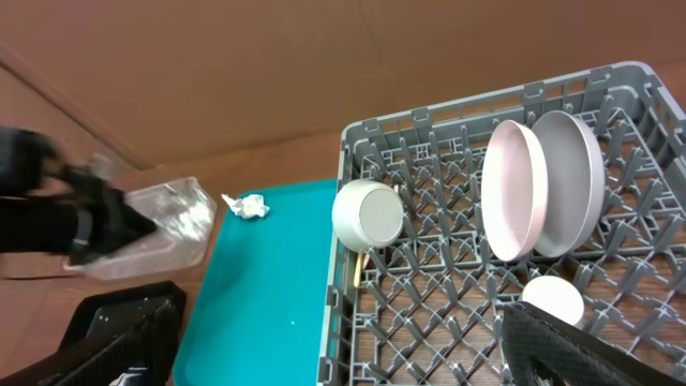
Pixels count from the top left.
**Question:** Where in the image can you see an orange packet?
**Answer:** not in this picture

**Question:** Tell me how far into the scene the point at (593,80) sits, measured from the camera. Give it in metres.
**Answer:** 0.551 metres

**Question:** Quick check: how far is the point at (381,27) from the point at (353,82) in metres?
**Answer:** 0.133 metres

**Question:** Is the camera more than 0.4 metres away from the plain brown panel near (268,64)?
**Answer:** yes

